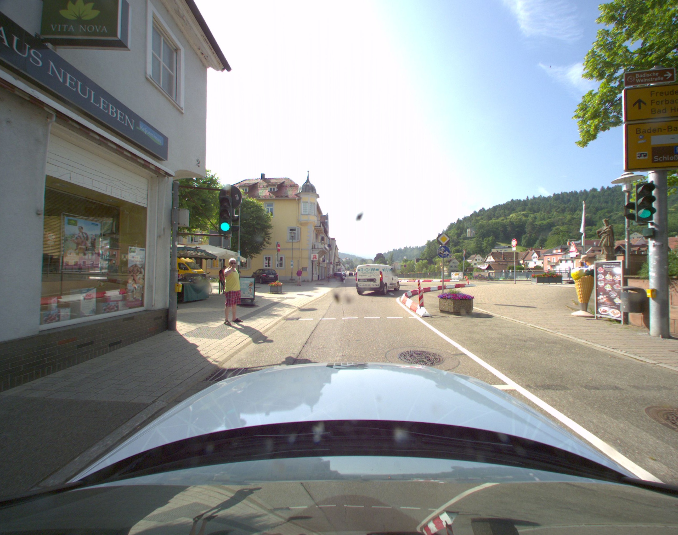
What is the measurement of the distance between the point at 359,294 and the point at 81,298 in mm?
12241

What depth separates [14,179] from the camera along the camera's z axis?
3139mm

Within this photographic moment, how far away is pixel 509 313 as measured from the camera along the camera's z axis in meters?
8.65

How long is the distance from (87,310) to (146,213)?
2188mm

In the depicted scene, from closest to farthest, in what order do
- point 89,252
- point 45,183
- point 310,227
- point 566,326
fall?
point 45,183 < point 89,252 < point 566,326 < point 310,227

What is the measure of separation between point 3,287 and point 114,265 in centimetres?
253

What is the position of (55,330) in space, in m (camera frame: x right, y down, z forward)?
(-4.17, 0.92, 3.67)

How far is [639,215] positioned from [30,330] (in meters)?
11.4

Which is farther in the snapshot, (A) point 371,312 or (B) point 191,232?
(A) point 371,312

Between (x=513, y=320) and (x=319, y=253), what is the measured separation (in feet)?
95.0

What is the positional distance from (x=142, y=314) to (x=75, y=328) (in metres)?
1.22

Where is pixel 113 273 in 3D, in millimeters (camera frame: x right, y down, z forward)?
(-5652, 190, 6226)

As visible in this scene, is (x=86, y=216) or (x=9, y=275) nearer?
(x=9, y=275)

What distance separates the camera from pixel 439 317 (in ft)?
26.0

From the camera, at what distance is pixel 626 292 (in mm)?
6394

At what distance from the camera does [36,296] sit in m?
3.38

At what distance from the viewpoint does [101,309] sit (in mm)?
4662

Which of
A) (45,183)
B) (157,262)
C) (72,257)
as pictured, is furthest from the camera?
(157,262)

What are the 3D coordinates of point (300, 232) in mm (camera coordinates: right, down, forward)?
(-5379, -4146, 31765)

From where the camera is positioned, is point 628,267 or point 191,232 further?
point 628,267

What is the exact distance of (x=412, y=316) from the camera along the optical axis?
8.08 meters

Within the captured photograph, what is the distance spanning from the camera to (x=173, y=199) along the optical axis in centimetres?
582

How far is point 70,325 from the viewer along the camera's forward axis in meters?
3.92
